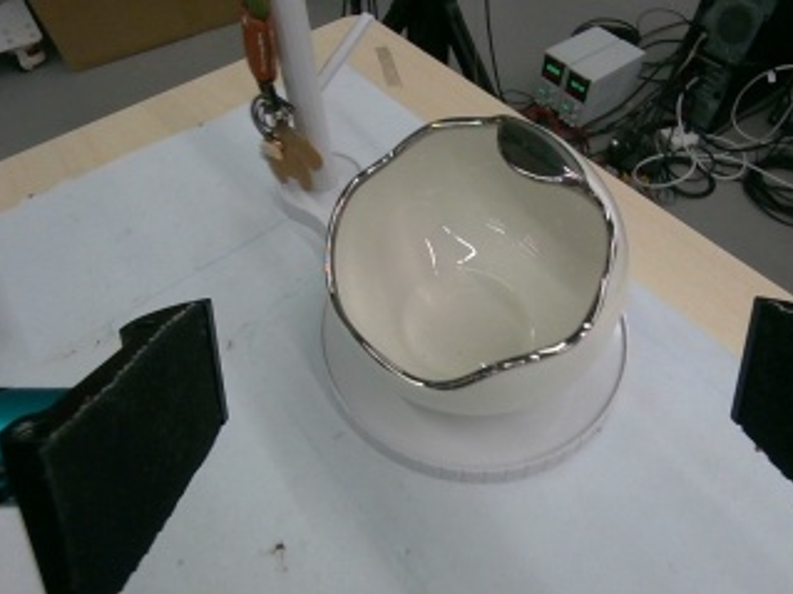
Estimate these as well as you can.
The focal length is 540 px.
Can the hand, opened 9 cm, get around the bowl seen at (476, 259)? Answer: No
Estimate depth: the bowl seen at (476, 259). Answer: 0.293 m from the camera.
